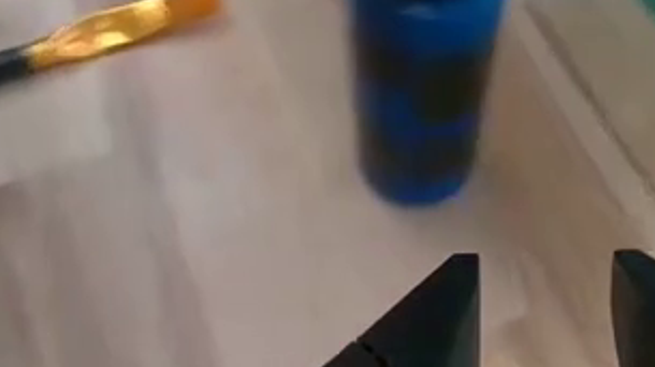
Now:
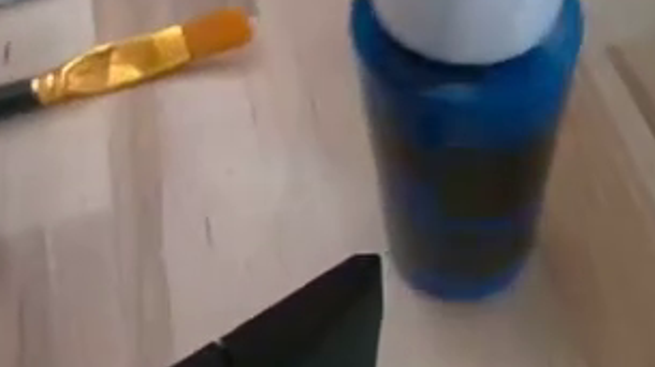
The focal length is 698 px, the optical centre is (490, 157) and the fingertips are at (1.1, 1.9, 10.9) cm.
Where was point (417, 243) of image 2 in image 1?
[386, 153]
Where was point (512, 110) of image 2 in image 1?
[461, 25]
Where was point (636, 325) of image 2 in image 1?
[562, 216]
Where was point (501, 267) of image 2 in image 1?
[451, 174]
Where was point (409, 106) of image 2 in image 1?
[386, 25]
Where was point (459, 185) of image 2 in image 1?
[423, 90]
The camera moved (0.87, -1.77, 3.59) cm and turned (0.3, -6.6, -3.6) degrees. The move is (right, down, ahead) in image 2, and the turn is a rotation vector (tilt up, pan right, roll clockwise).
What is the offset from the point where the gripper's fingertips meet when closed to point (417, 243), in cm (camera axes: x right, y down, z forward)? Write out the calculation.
Same point in image 1: (386, 153)
Lens distortion: small
Corrected for the turn = (386, 153) rotated by (-0.3, 6.6, 3.6) degrees = (467, 153)
Shift in y = 153 − 243 = -90 px
Pixels from centre = 153 − 157 = -4 px
Depth = (focal length × move down − pixels from centre × move ahead) / shift = (698 × (-1.77) − (-4) × 3.59) / (-90) = (-1235.46 − (-14.36)) / (-90) = -1221.1 / (-90) = 13.6 cm
Right of the camera = (x − centre x) × depth / focal length = (417 − 490) × 13.6 / 698 = -1.4 cm
Down from the camera = (y − centre y) × depth / focal length = (243 − 157) × 13.6 / 698 = 1.7 cm
From the fingertips = (right, down, depth) − fingertips = (-1.4, 1.7, 13.6) − (1.1, 1.9, 10.9) = (-2.5, -0.2, 2.7) cm
Between the fingers? no
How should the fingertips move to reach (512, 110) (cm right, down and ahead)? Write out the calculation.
Same point in image 1: (461, 25)
Lens distortion: small
Corrected for the turn = (461, 25) rotated by (-0.3, 6.6, 3.6) degrees = (550, 29)
Shift in y = 29 − 110 = -81 px
Pixels from centre = 29 − 157 = -128 px
Depth = (focal length × move down − pixels from centre × move ahead) / shift = (698 × (-1.77) − (-128) × 3.59) / (-81) = (-1235.46 − (-459.52)) / (-81) = -775.94 / (-81) = 9.6 cm
Right of the camera = (x − centre x) × depth / focal length = (512 − 490) × 9.6 / 698 = 0.3 cm
Down from the camera = (y − centre y) × depth / focal length = (110 − 157) × 9.6 / 698 = -0.6 cm
From the fingertips = (right, down, depth) − fingertips = (0.3, -0.6, 9.6) − (1.1, 1.9, 10.9) = (-0.8, -2.5, -1.3) cm
Between the fingers? no
